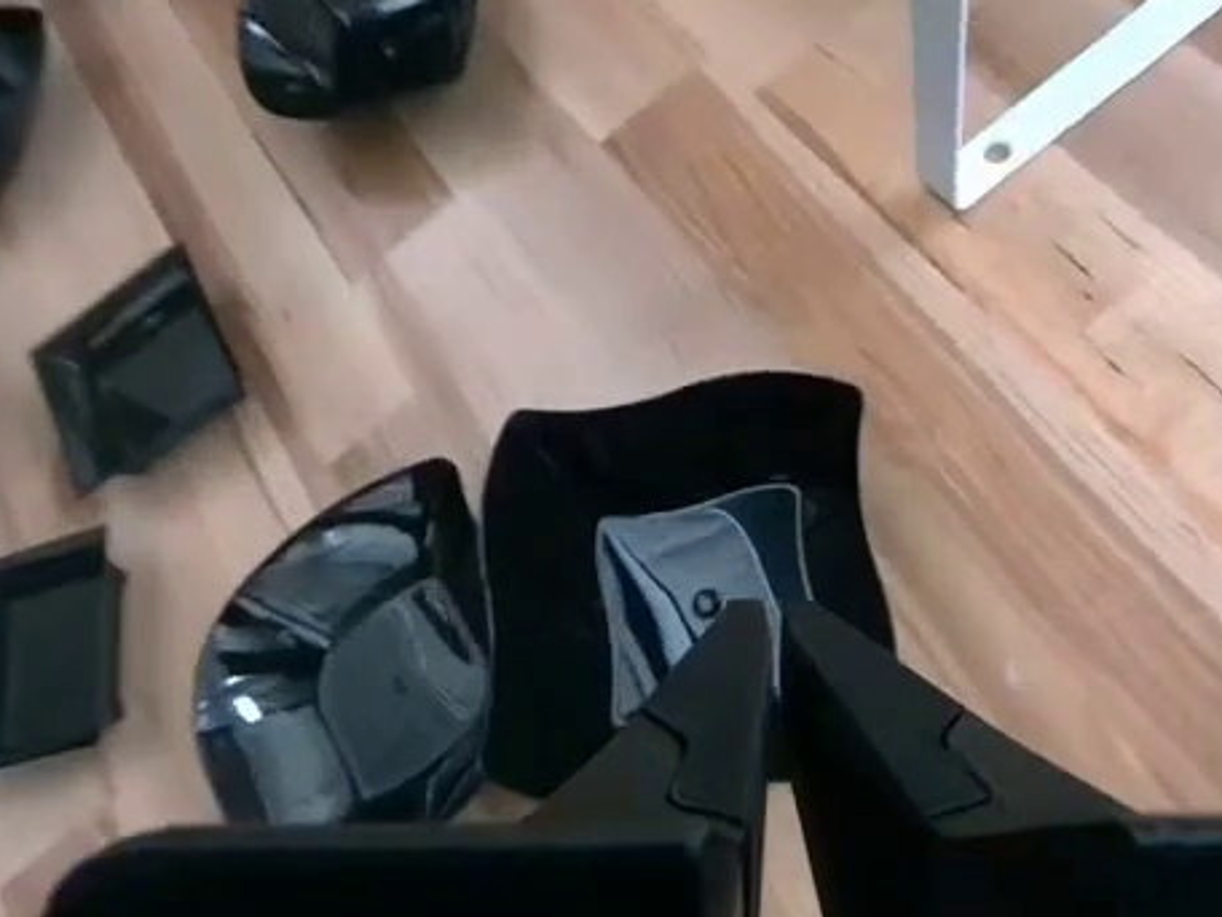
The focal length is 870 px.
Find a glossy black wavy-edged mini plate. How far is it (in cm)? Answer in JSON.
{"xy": [341, 674], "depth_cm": 21.8}
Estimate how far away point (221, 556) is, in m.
0.26
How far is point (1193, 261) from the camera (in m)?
0.22
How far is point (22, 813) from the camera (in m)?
0.25
